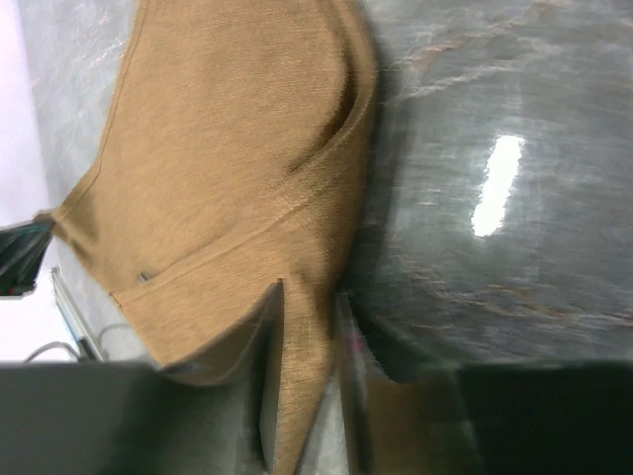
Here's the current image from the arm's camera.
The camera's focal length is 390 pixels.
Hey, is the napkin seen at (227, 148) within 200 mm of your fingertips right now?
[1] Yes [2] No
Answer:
[1]
